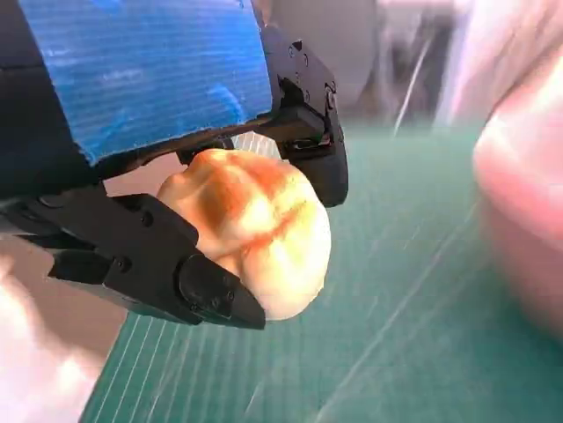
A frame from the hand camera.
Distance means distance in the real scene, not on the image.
Going straight from the spot at pixel column 524, row 322 to the spot at pixel column 223, row 400 covers 7 in.
In this image, the depth of the spot at pixel column 288, row 348 is roughly 8 in.
The depth of the spot at pixel column 223, row 400 is 7 in.
Along the camera's viewing axis, the spot at pixel column 313, row 357 is 8 in out.
Of the two, the spot at pixel column 524, row 322 and the spot at pixel column 443, row 404, the farther is the spot at pixel column 524, row 322.
